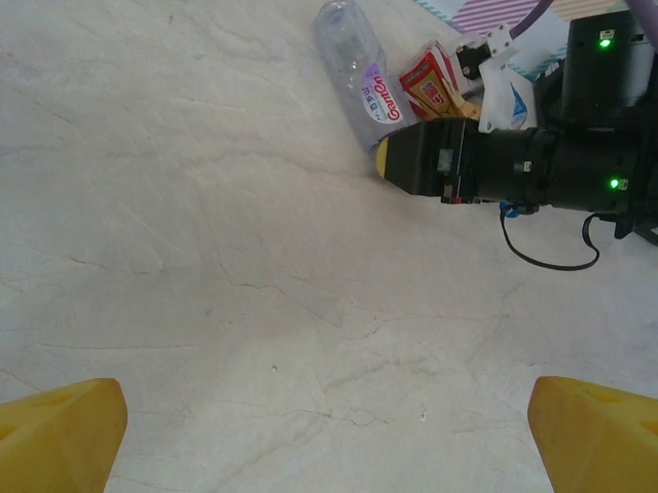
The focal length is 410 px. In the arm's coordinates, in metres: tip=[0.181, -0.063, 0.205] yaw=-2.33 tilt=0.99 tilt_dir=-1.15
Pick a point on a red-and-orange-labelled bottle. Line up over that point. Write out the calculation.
Red-and-orange-labelled bottle: pixel (437, 82)
Going straight down, the gripper lands at: (170, 420)
Offset right in the picture: about 0.212 m
Offset up in the picture: about 0.325 m
Picture right, in the arm's axes = (cos(yaw), sin(yaw)) = (cos(-2.33), sin(-2.33)) = (-0.688, -0.725)
Picture up, in the arm's axes = (-sin(yaw), cos(yaw)) = (0.725, -0.688)
Move = offset right * picture right + offset up * picture up = 0.212 * (-0.688, -0.725) + 0.325 * (0.725, -0.688) = (0.090, -0.377) m
New position = tip + move = (0.181, -0.063) + (0.090, -0.377) = (0.271, -0.440) m
Length of the move = sqrt(0.090^2 + (-0.377)^2) = 0.388 m
Lined up already (within 0.02 m)? 0.388 >= 0.02, so no
